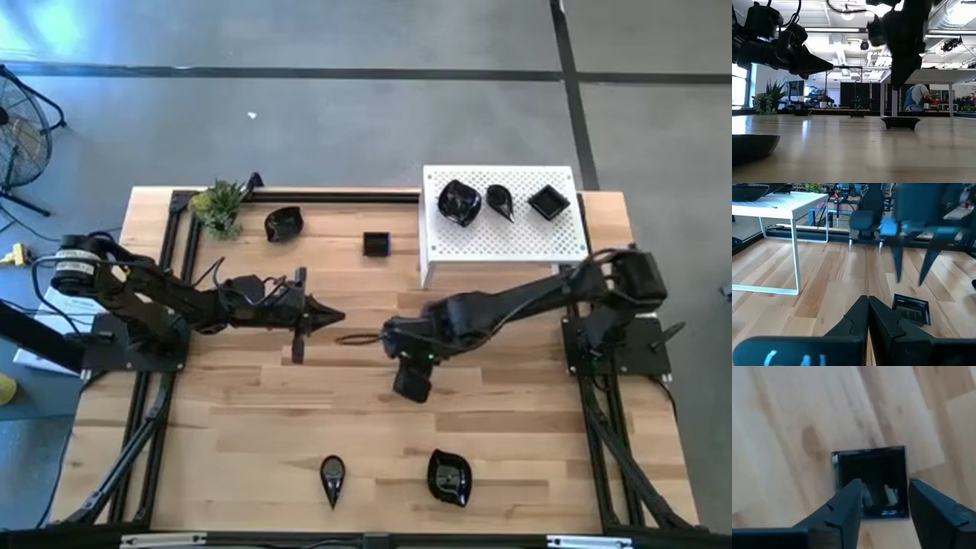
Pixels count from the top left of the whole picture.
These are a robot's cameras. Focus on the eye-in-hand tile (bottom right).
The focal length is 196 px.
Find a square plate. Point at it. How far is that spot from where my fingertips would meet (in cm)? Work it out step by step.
Where the fingertips would meet: at (887, 486), depth ≈ 10.9 cm
Square plate: at (871, 479), depth ≈ 16.7 cm
Forward = object depth − fingertip depth = 16.7 − 10.9 = 5.8 cm
Right of the fingertips ≈ -0.8 cm
Down from the fingertips ≈ 0.4 cm
Distance = √(forward² + right² + down²) = √(5.8² + (-0.8)² + 0.4²) = 5.9 cm
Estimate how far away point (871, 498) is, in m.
0.167
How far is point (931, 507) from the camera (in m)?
0.073
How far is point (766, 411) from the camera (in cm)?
18.7
